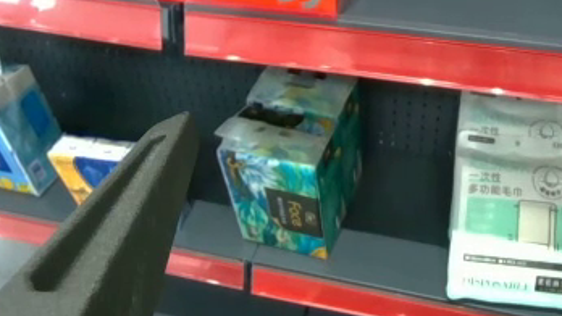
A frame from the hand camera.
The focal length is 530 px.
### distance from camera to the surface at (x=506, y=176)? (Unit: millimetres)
658 millimetres

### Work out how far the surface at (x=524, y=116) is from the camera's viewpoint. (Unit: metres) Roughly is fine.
0.70 metres

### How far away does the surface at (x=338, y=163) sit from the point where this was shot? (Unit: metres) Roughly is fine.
0.69 metres

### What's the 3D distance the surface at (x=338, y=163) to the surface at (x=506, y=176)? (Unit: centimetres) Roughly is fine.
22 centimetres

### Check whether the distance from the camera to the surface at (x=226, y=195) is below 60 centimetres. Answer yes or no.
No

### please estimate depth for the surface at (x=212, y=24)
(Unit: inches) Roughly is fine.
19 inches

